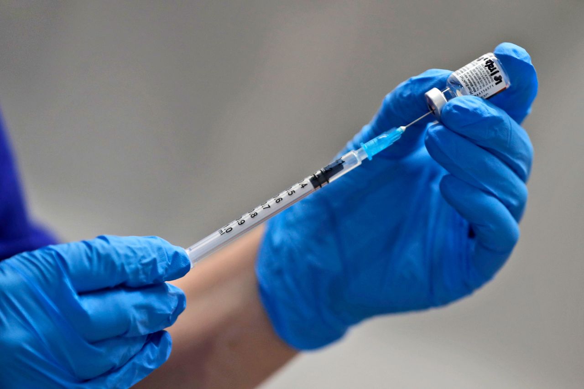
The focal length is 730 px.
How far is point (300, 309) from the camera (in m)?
0.323
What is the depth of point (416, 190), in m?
0.324
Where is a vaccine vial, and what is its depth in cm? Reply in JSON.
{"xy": [471, 82], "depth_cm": 27.1}
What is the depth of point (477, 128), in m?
0.272
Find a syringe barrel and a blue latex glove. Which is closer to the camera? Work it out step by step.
Syringe barrel: at (273, 205), depth ≈ 29.0 cm
Blue latex glove: at (406, 214), depth ≈ 32.5 cm
Depths: 29.0 < 32.5
Closer to the camera: syringe barrel
